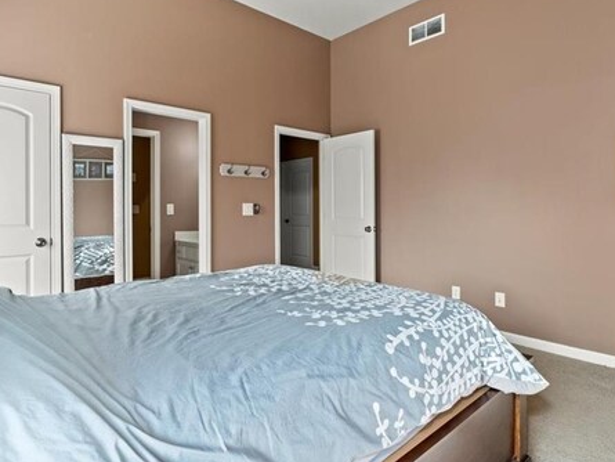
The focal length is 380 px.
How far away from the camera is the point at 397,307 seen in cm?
160

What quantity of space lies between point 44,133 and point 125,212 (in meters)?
0.84

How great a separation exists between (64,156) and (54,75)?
2.08ft

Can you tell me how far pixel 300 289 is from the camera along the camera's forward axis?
1.94 m

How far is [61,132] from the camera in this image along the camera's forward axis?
2.93 meters

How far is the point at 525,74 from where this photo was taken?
332 cm

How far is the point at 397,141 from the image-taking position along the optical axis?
4277 millimetres

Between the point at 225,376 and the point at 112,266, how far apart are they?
2.64 meters

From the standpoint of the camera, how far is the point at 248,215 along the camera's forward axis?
13.5 ft

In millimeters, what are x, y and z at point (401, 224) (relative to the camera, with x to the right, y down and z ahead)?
(1042, -80, 4303)

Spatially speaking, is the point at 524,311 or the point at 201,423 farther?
the point at 524,311

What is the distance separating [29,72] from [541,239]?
4.29m

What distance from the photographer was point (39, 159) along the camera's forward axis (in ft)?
9.31

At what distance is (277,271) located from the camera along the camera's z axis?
94.6 inches

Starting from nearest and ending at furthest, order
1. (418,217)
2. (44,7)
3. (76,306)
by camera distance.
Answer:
(76,306) < (44,7) < (418,217)

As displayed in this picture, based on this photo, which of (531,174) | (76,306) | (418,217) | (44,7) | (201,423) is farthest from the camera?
(418,217)

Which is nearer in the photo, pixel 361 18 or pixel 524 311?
pixel 524 311

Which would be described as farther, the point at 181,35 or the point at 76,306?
the point at 181,35

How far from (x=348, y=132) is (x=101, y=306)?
12.3ft

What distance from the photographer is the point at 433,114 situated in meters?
3.95

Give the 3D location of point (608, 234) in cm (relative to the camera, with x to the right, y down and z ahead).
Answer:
(228, 2, 297)

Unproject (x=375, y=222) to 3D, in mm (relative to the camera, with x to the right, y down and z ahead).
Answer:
(769, -113, 4404)

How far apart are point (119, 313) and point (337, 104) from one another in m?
4.01
